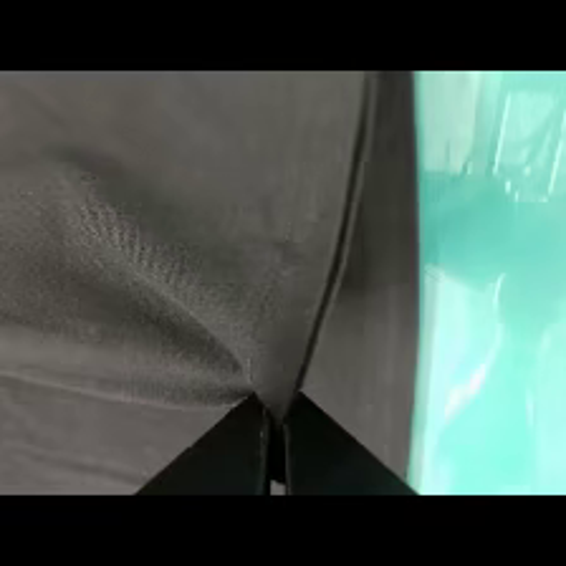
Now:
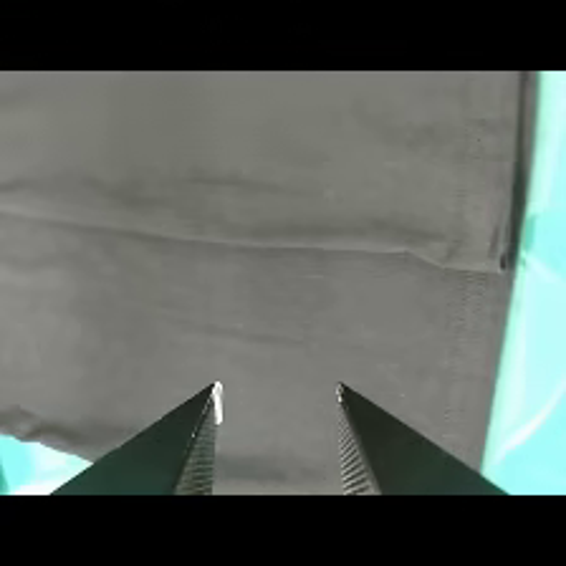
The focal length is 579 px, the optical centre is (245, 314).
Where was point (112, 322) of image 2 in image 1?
out of view
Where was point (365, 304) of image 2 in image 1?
hidden
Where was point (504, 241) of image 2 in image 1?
[398, 392]
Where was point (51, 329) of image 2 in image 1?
out of view
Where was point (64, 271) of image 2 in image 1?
out of view
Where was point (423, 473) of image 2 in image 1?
on the gripper
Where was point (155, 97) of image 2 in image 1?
out of view
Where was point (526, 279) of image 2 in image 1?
[428, 431]
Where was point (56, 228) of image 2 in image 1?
out of view
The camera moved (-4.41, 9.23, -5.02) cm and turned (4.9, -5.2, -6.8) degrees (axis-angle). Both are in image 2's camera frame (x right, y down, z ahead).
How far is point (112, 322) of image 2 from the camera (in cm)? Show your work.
In image 1: out of view, so can't triangulate
Depth: about 39.6 cm
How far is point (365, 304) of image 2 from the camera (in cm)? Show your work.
In image 1: hidden, so can't triangulate
Depth: about 31.0 cm
